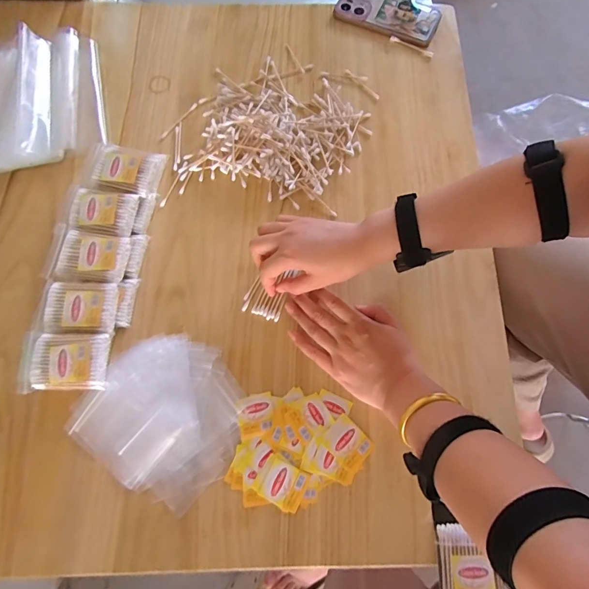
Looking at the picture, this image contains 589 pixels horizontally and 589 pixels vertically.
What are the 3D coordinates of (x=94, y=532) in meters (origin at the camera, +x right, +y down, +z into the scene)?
(-0.195, 0.236, 0.425)

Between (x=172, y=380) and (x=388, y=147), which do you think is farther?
(x=388, y=147)

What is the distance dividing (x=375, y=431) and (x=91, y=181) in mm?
455

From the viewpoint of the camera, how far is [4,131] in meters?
0.539

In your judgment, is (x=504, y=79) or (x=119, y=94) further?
(x=504, y=79)

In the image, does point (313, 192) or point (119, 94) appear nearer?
point (313, 192)

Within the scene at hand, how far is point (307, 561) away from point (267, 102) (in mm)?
565

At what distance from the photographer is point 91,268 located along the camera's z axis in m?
0.469

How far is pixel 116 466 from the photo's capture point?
43.7 cm

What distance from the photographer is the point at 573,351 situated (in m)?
0.438

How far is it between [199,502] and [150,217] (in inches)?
13.34

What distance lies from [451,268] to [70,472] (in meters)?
0.483

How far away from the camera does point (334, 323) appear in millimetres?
435

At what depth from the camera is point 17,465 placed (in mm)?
455

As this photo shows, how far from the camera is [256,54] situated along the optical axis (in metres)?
0.589

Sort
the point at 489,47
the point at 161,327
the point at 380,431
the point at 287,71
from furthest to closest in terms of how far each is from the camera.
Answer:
the point at 489,47 > the point at 287,71 > the point at 161,327 > the point at 380,431

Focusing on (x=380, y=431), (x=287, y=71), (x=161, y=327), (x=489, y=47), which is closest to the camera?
(x=380, y=431)

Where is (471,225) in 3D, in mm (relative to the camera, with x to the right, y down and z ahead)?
(162, -63, 330)

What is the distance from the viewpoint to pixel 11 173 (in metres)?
0.550

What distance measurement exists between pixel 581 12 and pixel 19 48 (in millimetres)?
1577

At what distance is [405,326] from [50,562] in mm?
428

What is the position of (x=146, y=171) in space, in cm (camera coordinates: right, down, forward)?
(-18.3, -15.7, 50.2)

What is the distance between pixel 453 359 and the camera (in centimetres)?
43.9
